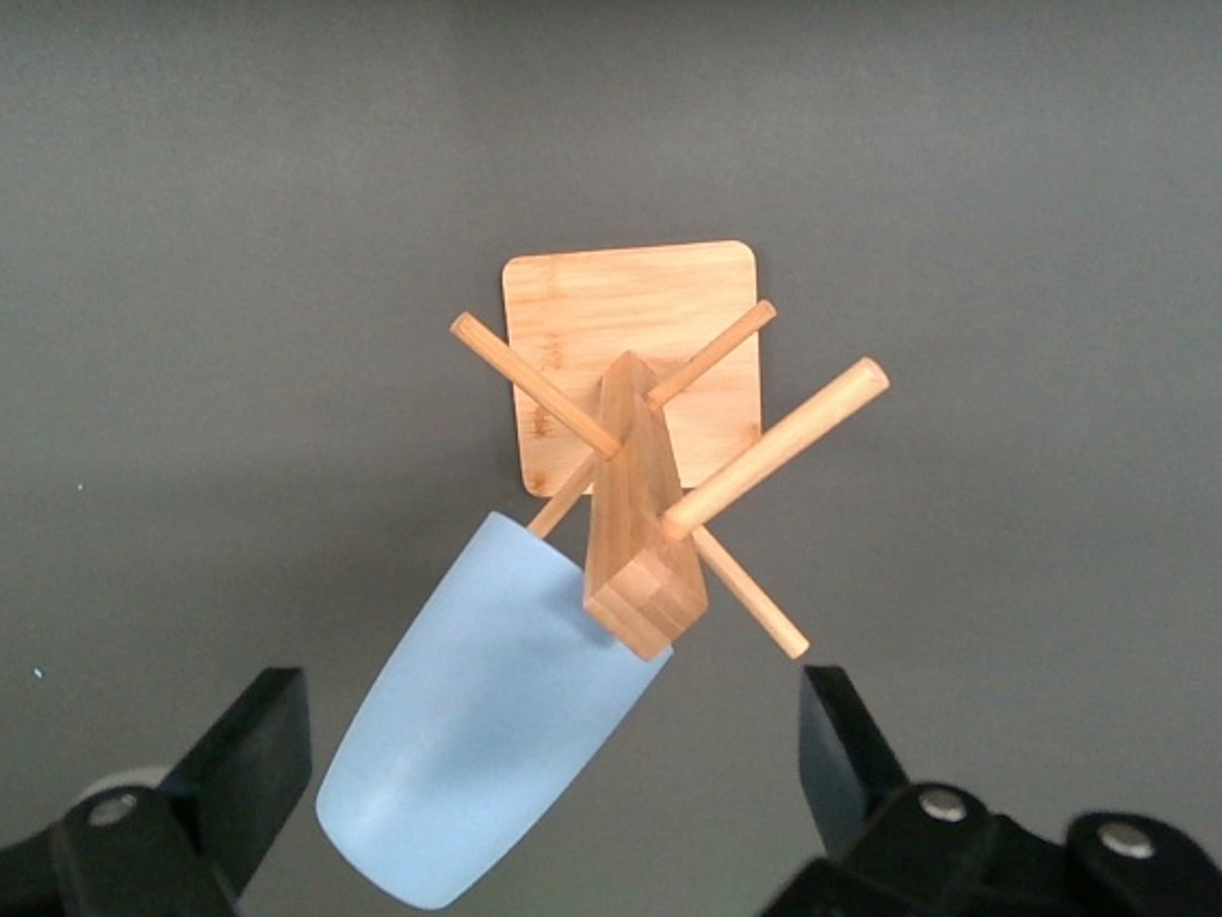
What width must the gripper clear to close on the light-blue cup at (503, 688)?
Options: 67 mm | 249 mm | 129 mm | 481 mm
67 mm
Please tell me the depth of the light-blue cup at (503, 688) as seen from the camera.
Options: 441 mm | 794 mm | 244 mm
244 mm
So how long's the light-blue cup at (503, 688)?
Options: 104 mm | 50 mm
104 mm
